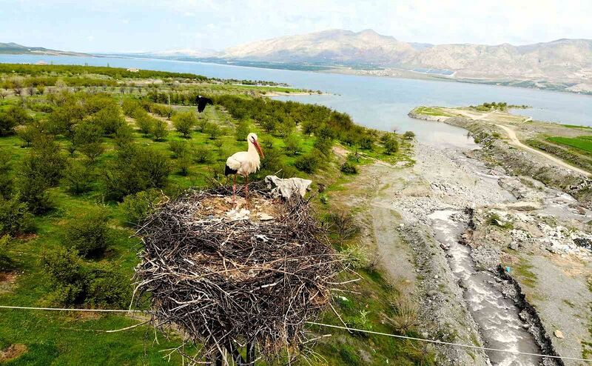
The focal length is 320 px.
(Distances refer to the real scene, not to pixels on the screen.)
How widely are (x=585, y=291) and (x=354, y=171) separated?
2329cm

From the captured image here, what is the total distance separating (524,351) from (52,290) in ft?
67.9

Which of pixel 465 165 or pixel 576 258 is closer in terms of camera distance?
pixel 576 258

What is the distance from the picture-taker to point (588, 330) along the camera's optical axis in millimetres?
15617

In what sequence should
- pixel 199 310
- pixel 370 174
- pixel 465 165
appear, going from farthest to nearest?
1. pixel 465 165
2. pixel 370 174
3. pixel 199 310

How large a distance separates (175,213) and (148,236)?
2.48 feet

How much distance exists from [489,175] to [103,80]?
8304 cm

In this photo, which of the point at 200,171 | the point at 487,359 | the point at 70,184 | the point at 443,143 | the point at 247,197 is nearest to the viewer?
the point at 247,197

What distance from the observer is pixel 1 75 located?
214ft

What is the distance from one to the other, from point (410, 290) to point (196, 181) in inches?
700

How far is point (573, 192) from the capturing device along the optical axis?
35250mm

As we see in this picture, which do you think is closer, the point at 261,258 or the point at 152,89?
the point at 261,258

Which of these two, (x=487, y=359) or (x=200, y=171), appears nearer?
(x=487, y=359)

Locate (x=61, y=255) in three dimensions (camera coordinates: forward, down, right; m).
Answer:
(12.40, 2.86, -9.18)

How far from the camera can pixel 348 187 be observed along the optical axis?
111 ft

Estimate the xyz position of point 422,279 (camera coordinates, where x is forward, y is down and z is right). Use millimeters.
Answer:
(19719, 6023, 7869)

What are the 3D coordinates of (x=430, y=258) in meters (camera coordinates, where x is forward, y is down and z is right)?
(21.55, 5.17, 9.15)

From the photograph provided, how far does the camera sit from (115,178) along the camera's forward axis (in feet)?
71.3

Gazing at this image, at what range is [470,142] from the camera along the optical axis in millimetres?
62406

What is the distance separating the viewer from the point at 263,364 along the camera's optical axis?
12.0 m

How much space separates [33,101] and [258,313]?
5540cm

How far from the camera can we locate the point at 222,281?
5.28m

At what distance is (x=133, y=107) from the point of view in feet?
149
